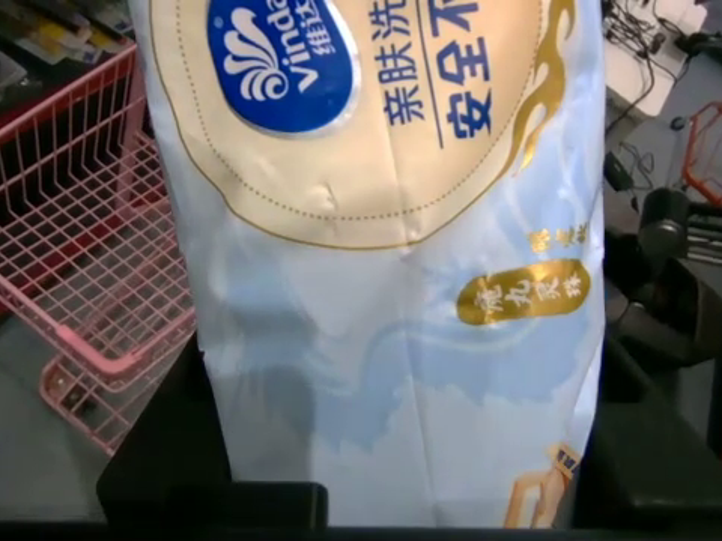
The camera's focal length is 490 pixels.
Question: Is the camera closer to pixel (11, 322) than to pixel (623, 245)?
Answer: yes

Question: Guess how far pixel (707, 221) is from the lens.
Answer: about 1.43 m

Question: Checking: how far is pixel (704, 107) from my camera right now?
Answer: about 2.71 m

